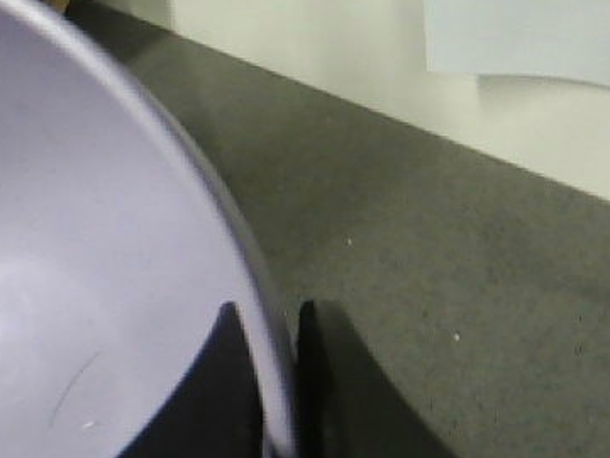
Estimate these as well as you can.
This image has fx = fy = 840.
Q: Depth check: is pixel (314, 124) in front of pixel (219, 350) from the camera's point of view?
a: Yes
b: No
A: b
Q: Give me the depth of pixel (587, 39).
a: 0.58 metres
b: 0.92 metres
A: a
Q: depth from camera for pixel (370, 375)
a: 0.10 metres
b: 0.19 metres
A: a
